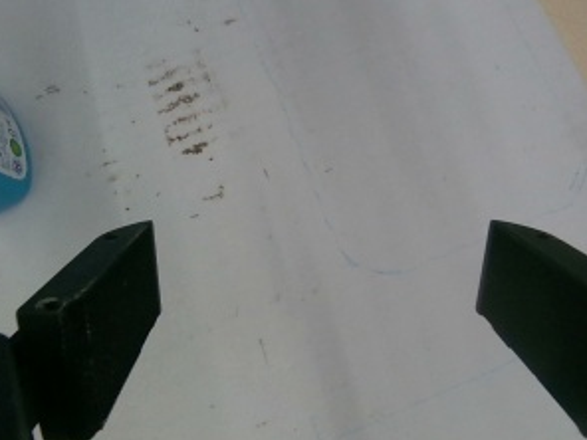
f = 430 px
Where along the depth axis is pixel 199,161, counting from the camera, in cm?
Its depth is about 27.0 cm.
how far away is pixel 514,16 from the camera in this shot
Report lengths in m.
About 0.310 m from the camera.
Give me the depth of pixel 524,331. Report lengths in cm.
The camera is 8.7 cm from pixel 524,331.
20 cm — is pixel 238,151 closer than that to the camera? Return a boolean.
false
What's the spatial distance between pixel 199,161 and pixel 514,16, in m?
The distance is about 0.245 m.
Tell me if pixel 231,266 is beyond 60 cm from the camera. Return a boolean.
false
